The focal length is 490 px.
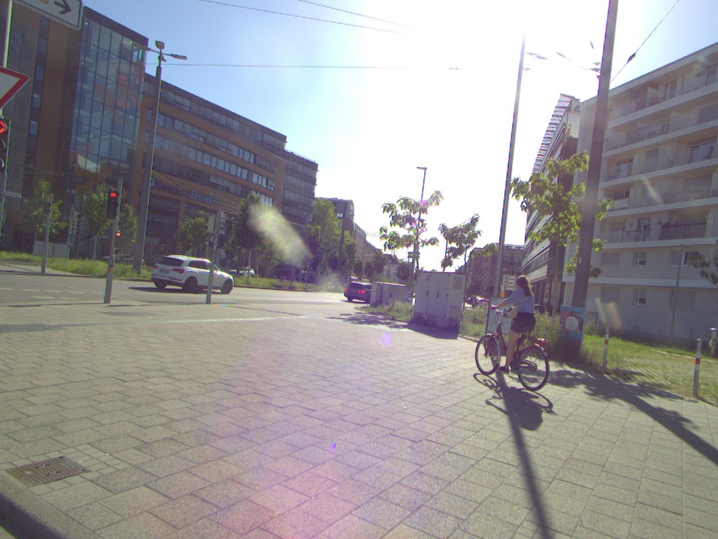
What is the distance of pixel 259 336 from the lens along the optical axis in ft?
33.9

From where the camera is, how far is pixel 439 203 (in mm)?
24710

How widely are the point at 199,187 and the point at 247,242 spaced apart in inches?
1948

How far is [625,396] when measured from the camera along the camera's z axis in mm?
7450

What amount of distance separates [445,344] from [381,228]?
42.5 feet

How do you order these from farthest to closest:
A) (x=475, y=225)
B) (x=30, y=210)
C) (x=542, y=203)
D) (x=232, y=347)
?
(x=30, y=210) → (x=475, y=225) → (x=542, y=203) → (x=232, y=347)

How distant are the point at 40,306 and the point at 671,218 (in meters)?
41.5

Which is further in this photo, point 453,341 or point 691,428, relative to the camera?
point 453,341

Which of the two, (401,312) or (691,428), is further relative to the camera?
(401,312)

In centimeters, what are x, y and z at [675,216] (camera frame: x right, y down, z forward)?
(2509, -402, 3761)

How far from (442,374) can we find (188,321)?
6721mm

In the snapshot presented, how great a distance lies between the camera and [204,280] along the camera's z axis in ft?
79.9

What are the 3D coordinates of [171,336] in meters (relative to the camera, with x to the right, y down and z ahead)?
(-3.44, 1.20, 9.23)

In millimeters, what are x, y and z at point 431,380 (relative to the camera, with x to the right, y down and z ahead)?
(1085, 1597, 7203)

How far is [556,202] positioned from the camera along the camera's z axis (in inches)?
571

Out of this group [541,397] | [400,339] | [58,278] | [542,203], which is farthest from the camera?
[58,278]

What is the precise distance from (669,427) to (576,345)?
576cm

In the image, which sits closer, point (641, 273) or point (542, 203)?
point (542, 203)

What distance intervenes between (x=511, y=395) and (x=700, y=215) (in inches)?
1499

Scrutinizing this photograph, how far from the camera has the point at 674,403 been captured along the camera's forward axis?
23.7ft

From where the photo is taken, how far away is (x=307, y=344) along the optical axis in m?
9.76

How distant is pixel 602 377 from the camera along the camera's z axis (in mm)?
9266

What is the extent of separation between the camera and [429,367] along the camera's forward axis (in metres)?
8.44
